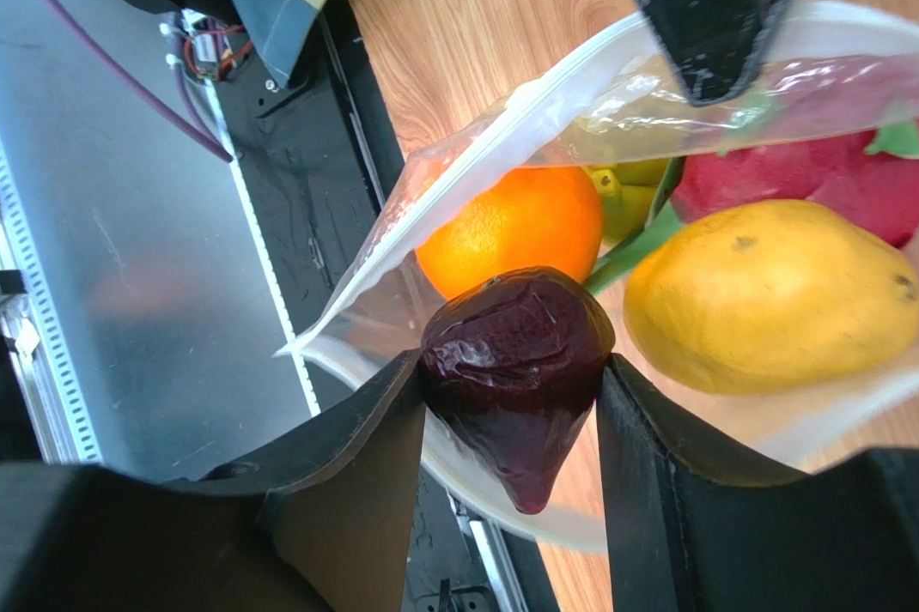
For the fingers to line up with the yellow fruit at (772, 296), the hand should shift 2.9 inches right.
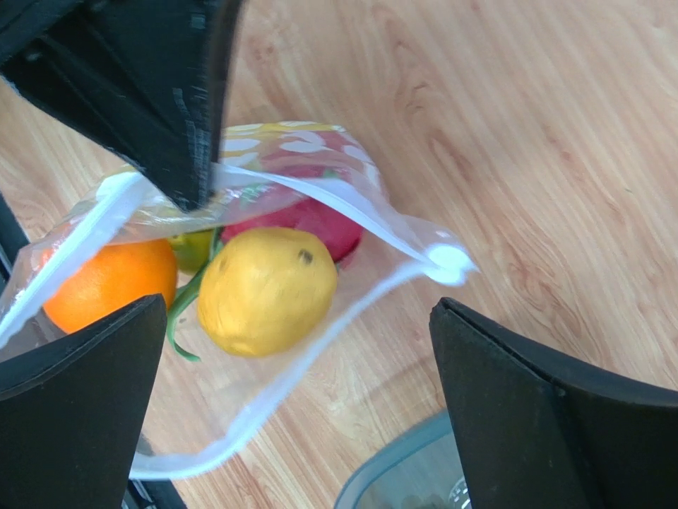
For the fingers to line up with the yellow fruit at (268, 289), the hand should shift 0.5 inches left.
